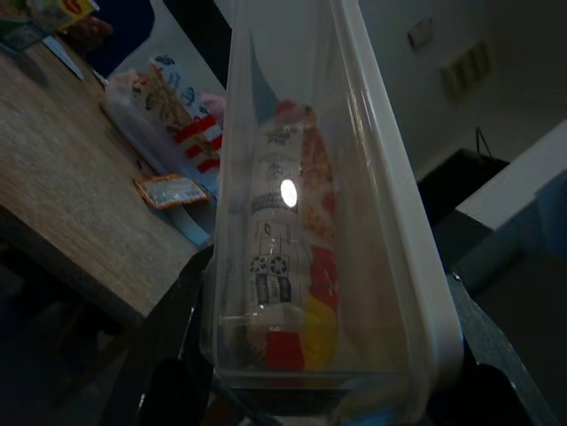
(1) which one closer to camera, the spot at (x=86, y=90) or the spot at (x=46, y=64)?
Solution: spot at (x=46, y=64)
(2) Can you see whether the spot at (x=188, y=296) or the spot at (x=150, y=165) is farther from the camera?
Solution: spot at (x=150, y=165)
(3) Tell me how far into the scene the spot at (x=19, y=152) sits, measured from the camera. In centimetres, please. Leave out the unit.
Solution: 25.2
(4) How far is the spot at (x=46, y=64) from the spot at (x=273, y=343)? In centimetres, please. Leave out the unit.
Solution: 55.8
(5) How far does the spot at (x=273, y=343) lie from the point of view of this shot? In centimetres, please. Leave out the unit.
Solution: 7.3
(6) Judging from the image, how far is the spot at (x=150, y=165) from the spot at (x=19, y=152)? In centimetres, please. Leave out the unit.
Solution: 29.9
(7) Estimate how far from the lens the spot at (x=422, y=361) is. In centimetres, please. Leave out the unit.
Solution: 6.2
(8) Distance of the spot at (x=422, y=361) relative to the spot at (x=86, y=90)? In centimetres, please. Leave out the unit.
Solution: 64.6
